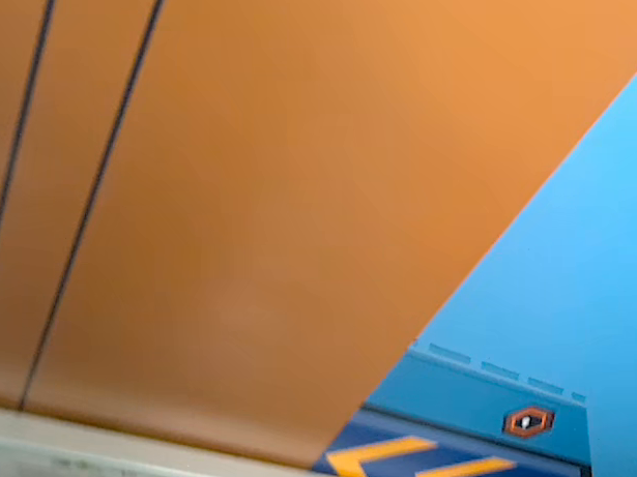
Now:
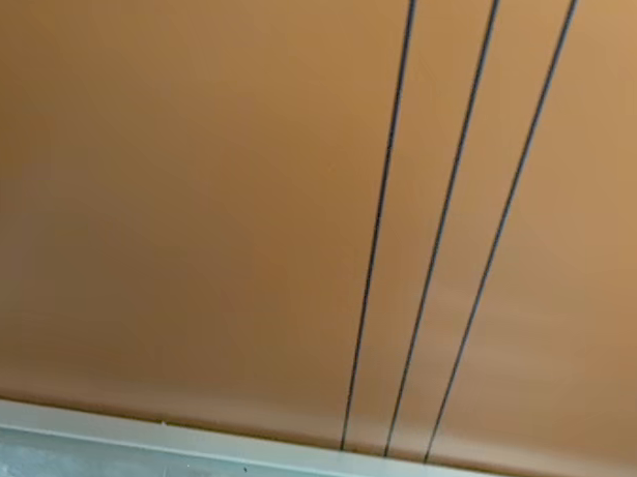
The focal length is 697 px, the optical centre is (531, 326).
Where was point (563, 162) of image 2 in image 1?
[220, 20]
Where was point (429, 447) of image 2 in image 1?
[23, 394]
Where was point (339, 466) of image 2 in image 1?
out of view
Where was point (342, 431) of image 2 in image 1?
out of view
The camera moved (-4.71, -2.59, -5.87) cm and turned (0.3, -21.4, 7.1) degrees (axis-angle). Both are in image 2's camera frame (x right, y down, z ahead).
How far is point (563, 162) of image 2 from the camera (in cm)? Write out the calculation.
Match in image 1: (220, 20)
Lens distortion: small, but non-square pixels can throw off triangulation
Estimated depth ≈ 39.2 cm
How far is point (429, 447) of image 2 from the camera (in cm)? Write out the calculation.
Match in image 1: (23, 394)
Lens distortion: small, but non-square pixels can throw off triangulation
Estimated depth ≈ 60.3 cm
